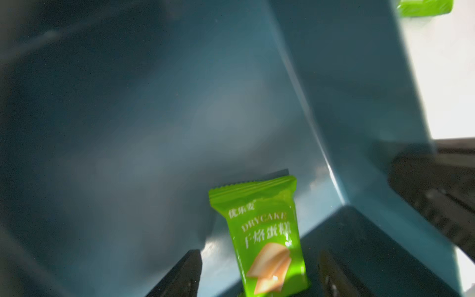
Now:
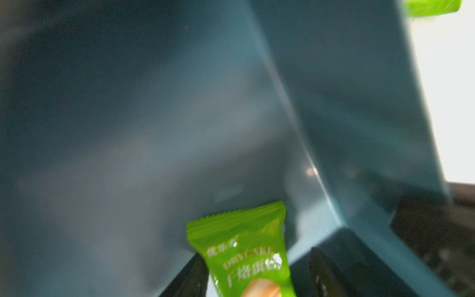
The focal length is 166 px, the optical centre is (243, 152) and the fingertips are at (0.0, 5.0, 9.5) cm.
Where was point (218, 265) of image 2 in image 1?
[237, 227]
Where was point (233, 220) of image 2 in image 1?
[250, 188]
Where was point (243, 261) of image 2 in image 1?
[259, 225]
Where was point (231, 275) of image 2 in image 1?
[248, 237]
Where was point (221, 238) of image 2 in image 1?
[240, 202]
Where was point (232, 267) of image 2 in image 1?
[249, 230]
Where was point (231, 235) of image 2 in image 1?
[249, 200]
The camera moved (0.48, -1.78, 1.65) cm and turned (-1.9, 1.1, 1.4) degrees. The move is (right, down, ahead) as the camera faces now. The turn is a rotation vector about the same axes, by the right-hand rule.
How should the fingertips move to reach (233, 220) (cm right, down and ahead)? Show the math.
Match in image 1: (250, 188)
Lens distortion: small
With the camera's turn undone = (250, 188) rotated by (1.9, -1.1, -1.4) degrees = (248, 182)
Shift in y = 182 - 220 = -38 px
Pixels from centre = 182 - 152 = 30 px
Depth = (focal length × move down - pixels from centre × move ahead) / shift = (166 × (-1.78) - 30 × 1.65) / (-38) = (-295.48 - 49.5) / (-38) = -344.98 / (-38) = 9.1 cm
Right of the camera ≈ -0.5 cm
Down from the camera ≈ 3.5 cm
From the fingertips = (right, down, depth) - fingertips = (-0.5, 3.5, 9.1) - (0.0, 5.0, 9.5) = (-0.5, -1.5, -0.4) cm
If I closed now, would that point be between the fingertips? maybe
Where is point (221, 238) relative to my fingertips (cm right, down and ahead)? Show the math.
Match in image 1: (240, 202)
Lens distortion: small
With the camera's turn undone = (240, 202) rotated by (1.9, -1.1, -1.4) degrees = (238, 196)
Shift in y = 196 - 238 = -42 px
Pixels from centre = 196 - 152 = 44 px
Depth = (focal length × move down - pixels from centre × move ahead) / shift = (166 × (-1.78) - 44 × 1.65) / (-42) = (-295.48 - 72.6) / (-42) = -368.08 / (-42) = 8.8 cm
Right of the camera ≈ -1.2 cm
Down from the camera ≈ 4.3 cm
From the fingertips = (right, down, depth) - fingertips = (-1.2, 4.3, 8.8) - (0.0, 5.0, 9.5) = (-1.2, -0.7, -0.7) cm
If I closed now, would that point be between the fingertips? maybe
